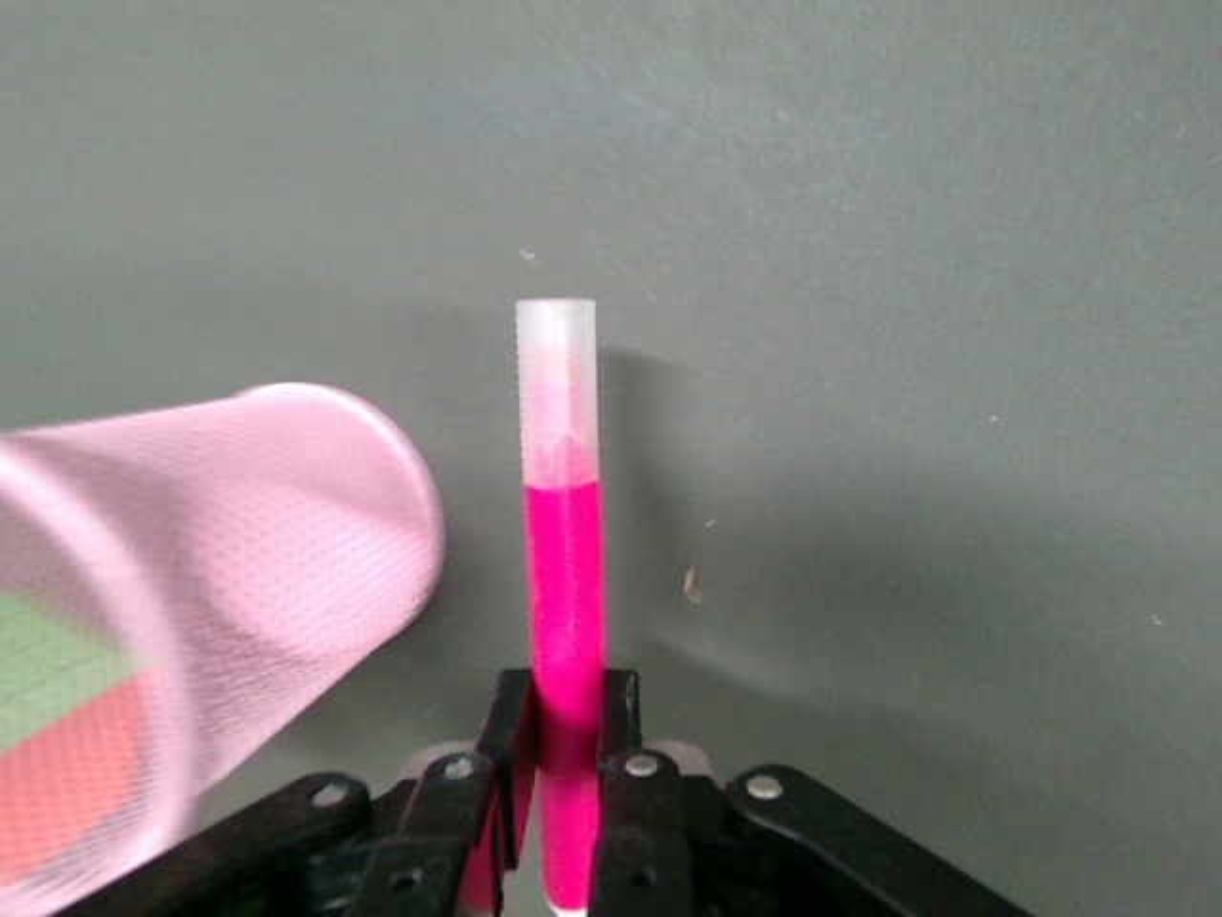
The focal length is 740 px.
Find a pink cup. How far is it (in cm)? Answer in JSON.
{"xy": [249, 554], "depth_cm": 14.4}
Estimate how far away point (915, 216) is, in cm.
16.3
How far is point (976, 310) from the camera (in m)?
0.165
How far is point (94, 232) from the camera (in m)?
0.210
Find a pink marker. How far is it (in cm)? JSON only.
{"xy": [562, 612], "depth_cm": 14.5}
